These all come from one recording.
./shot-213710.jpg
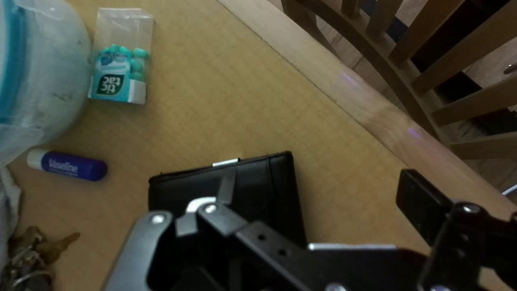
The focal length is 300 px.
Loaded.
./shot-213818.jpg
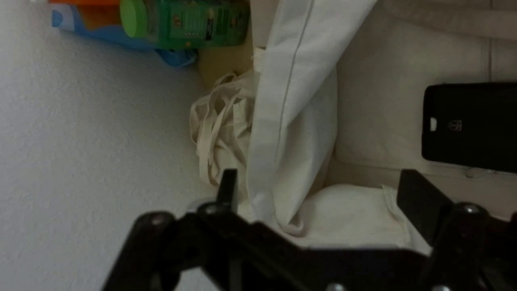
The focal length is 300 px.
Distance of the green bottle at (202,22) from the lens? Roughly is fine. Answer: Approximately 0.45 m.
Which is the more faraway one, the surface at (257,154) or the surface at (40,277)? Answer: The surface at (40,277).
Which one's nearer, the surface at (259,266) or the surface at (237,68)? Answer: The surface at (259,266).
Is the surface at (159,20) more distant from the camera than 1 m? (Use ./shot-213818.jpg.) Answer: No.
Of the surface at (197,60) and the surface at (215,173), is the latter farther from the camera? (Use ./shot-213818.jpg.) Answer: No.
